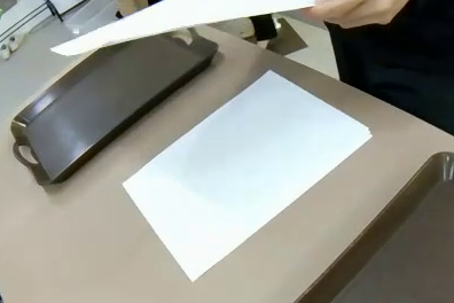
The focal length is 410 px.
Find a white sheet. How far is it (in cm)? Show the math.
Location: (212, 188)
Edges: (157, 233), (322, 101)
Apparent size = √((322 − 157)² + (233 − 101)²) = 211 px
True size ≈ 30.0 cm
Depth = focal length × true size / apparent size = 410 × 30.0 / 211 = 58.3 cm
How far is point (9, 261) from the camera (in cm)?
56.1
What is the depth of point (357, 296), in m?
0.412
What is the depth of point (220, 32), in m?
0.769
